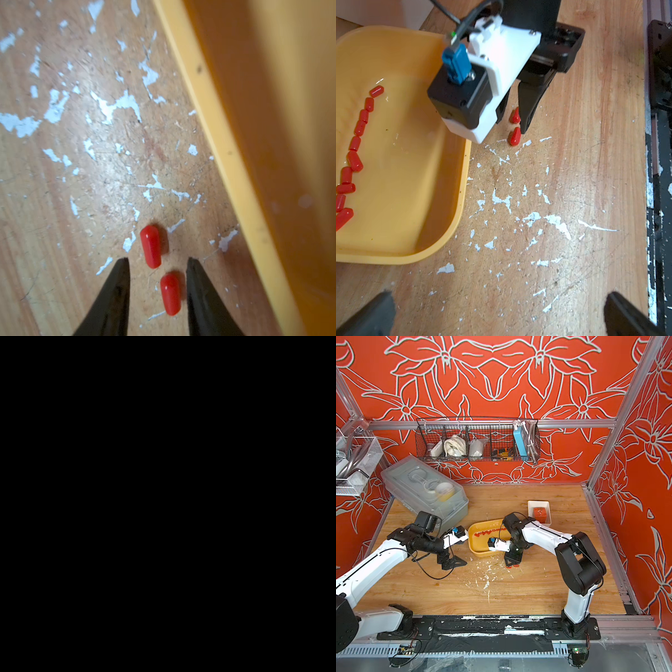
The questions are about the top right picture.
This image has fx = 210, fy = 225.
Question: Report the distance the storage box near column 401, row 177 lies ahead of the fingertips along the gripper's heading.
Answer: 16.9 cm

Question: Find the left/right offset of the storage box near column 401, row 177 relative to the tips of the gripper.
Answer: left 11.2 cm

